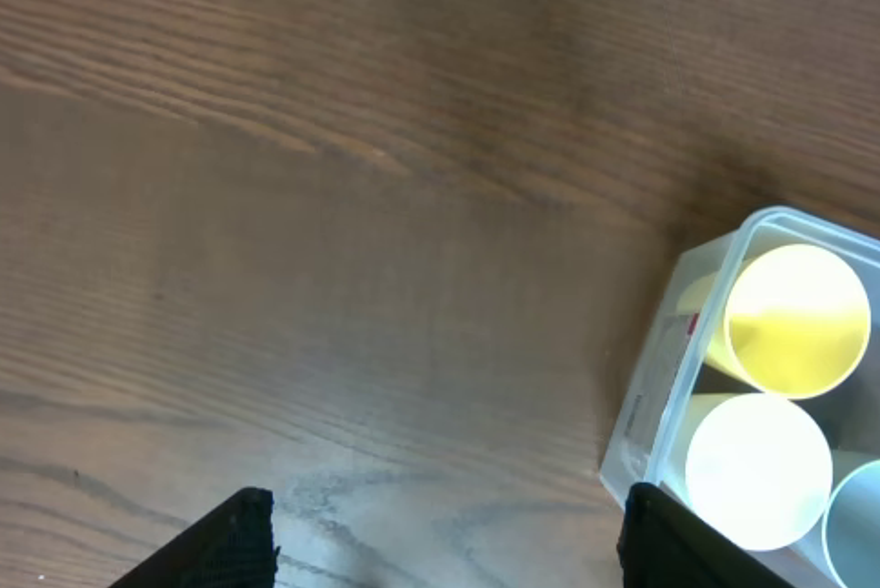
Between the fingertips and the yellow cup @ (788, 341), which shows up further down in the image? The fingertips are further down in the image.
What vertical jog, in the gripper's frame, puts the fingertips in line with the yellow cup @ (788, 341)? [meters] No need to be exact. It's 0.09 meters down.
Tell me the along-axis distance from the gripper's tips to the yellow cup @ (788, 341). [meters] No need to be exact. 0.21 meters in the pointing direction.
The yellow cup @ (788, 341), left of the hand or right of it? The yellow cup @ (788, 341)? right.
